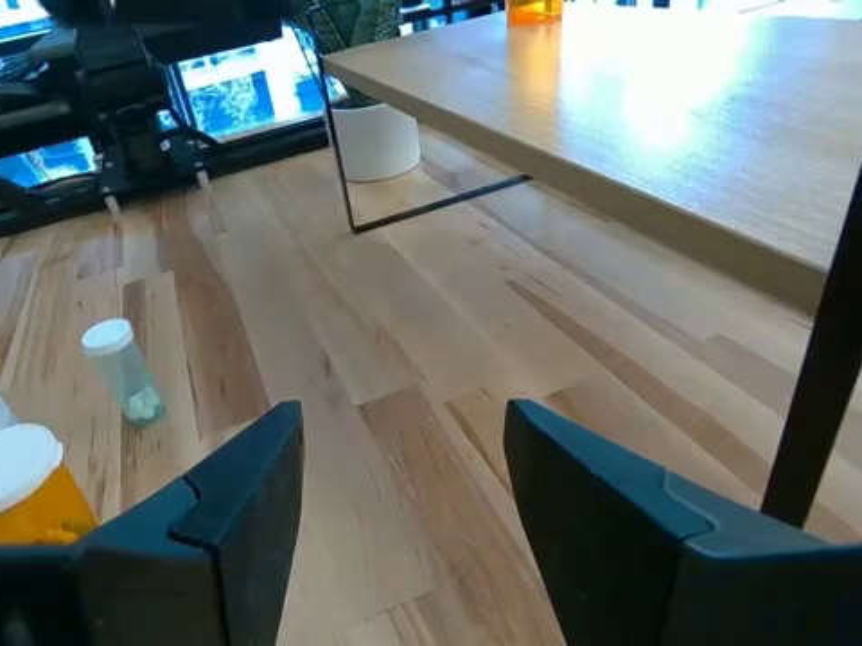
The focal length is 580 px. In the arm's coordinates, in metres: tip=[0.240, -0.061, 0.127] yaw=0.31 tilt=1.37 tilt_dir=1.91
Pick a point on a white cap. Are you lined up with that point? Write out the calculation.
White cap: at (6, 465)
Going straight down, the gripper lands: below the image
Offset right in the image ≈ -0.168 m
Offset up in the image ≈ 0.088 m
Image right, in the arm's axes = (cos(yaw), sin(yaw)) = (cos(0.31), sin(0.31)) = (0.952, 0.305)
Image up, in the arm's axes = (-sin(yaw), cos(yaw)) = (-0.305, 0.952)
Move = offset right · image right + offset up · image up = -0.168 · (0.952, 0.305) + 0.088 · (-0.305, 0.952) = (-0.187, 0.033) m
New position = tip + move = (0.240, -0.061) + (-0.187, 0.033) = (0.053, -0.028) m
Length of the move = √((-0.187)² + 0.033²) = 0.190 m
Lined up (within 0.02 m)? 0.190 ≥ 0.02, so no
